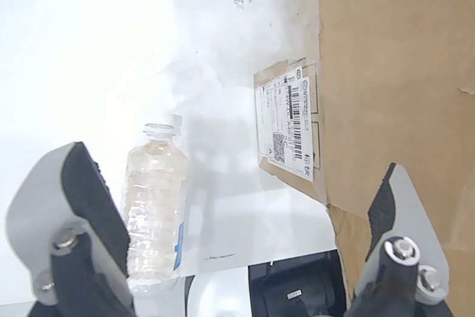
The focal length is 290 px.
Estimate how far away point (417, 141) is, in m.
0.11
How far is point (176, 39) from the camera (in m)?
0.31
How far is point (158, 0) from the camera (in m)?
0.30
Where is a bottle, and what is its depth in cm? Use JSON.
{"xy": [156, 170], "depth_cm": 29.4}
